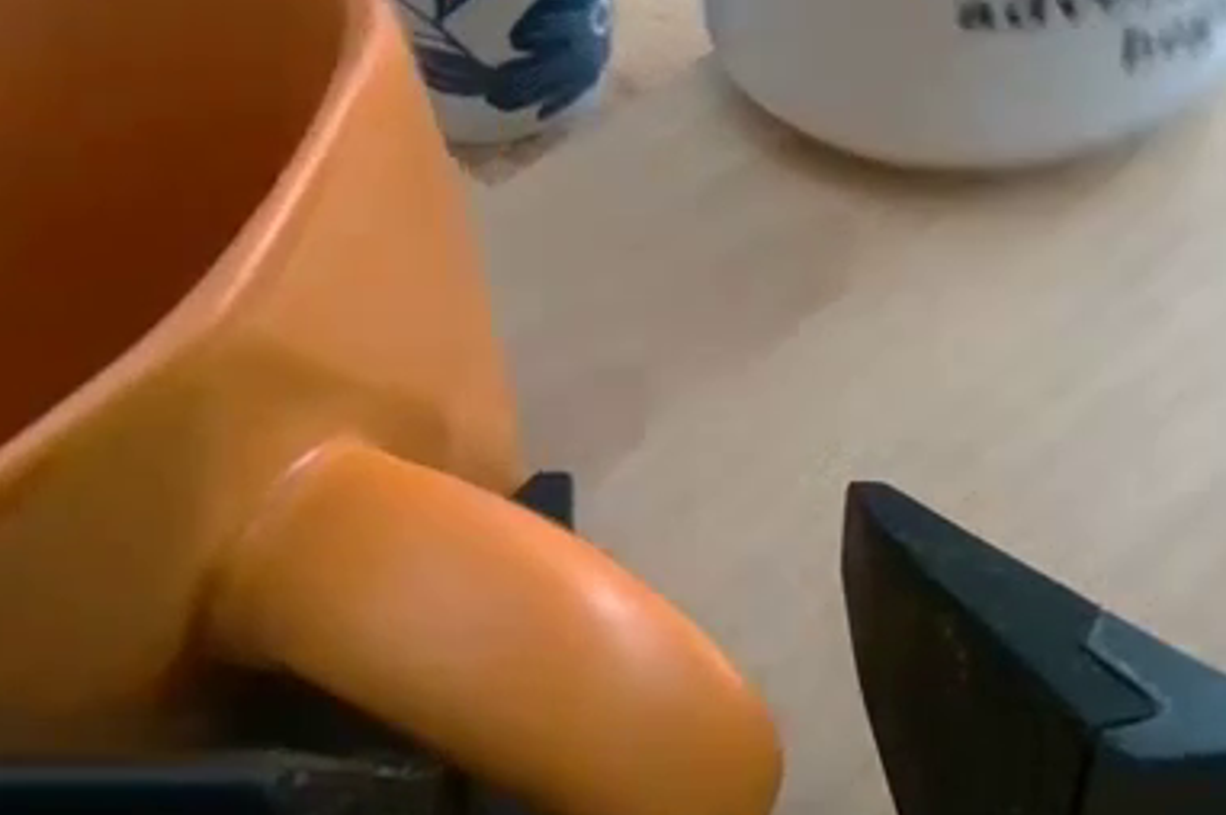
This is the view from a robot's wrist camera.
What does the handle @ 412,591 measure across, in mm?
14 mm
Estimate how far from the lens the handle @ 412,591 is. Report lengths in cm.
5.9 cm
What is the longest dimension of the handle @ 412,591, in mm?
35 mm
